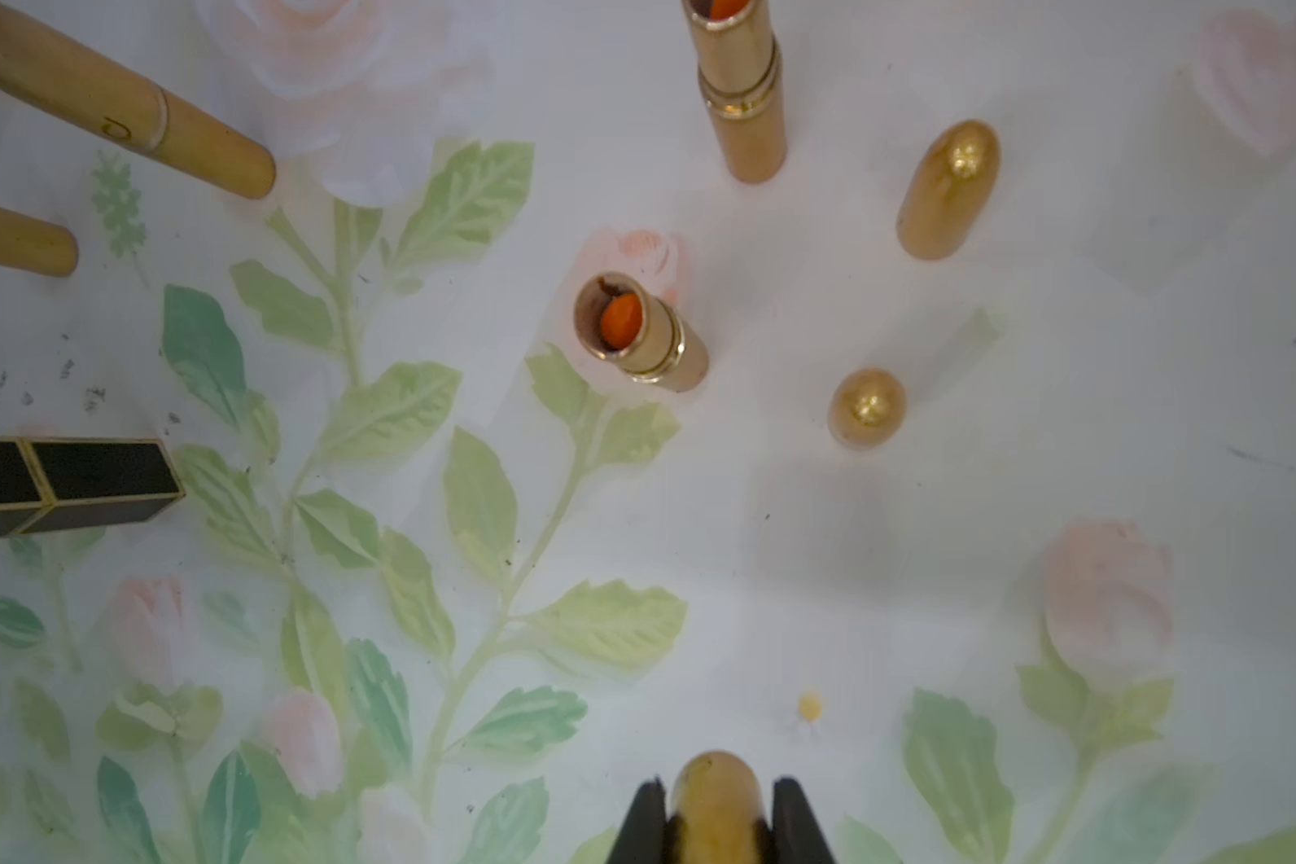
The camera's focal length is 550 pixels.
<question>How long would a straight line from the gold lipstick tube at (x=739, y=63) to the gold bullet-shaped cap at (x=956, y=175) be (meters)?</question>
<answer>Around 0.052 meters.</answer>
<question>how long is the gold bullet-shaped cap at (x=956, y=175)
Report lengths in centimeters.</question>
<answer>close to 3.7 centimeters</answer>
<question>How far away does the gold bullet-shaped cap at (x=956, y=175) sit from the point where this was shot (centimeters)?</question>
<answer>I'd say 12.0 centimeters.</answer>
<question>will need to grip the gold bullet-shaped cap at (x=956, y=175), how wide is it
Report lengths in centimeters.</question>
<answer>My estimate is 1.7 centimeters.</answer>
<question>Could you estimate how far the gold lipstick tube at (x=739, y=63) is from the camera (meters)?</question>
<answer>The camera is 0.115 meters from the gold lipstick tube at (x=739, y=63).</answer>
